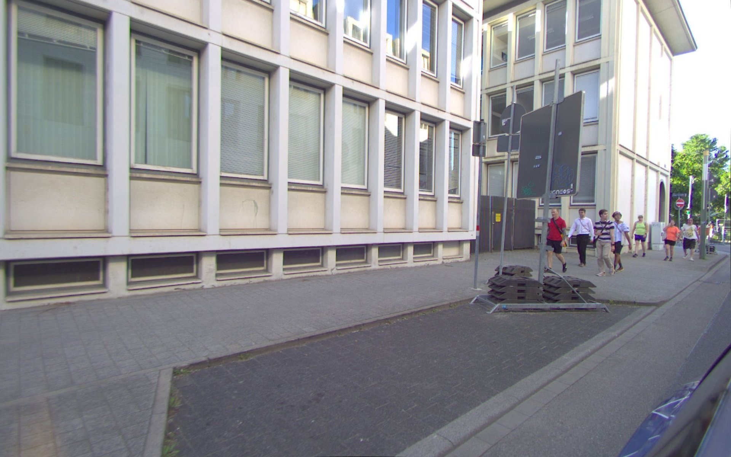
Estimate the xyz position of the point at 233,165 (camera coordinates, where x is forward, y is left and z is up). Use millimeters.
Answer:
(6791, 2284, 1018)

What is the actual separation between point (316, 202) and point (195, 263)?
265cm

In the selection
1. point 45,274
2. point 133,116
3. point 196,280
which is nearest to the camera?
point 45,274

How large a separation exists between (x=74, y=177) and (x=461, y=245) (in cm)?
957

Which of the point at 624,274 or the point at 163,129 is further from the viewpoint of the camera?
the point at 624,274

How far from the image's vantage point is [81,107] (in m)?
5.59

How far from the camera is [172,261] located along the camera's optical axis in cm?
615

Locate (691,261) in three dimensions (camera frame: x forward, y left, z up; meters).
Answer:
(14.11, -12.36, -1.36)

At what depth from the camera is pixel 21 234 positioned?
183 inches

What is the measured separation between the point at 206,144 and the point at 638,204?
18906mm

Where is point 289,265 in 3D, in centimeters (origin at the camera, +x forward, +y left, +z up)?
(759, 142, -80)

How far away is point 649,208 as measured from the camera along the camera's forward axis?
61.1 ft

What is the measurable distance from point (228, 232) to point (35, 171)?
260cm

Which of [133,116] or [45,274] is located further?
[133,116]

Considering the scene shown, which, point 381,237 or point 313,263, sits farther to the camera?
point 381,237

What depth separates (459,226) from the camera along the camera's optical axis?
11425 mm

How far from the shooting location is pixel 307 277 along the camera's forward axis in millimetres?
7454

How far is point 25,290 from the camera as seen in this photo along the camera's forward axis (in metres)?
4.88

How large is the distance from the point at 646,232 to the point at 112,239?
71.9 feet

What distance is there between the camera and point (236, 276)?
6616mm

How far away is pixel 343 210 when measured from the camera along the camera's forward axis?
8382 millimetres

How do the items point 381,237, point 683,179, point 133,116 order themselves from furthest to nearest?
point 683,179 > point 381,237 > point 133,116

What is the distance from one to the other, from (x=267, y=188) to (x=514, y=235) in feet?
37.8
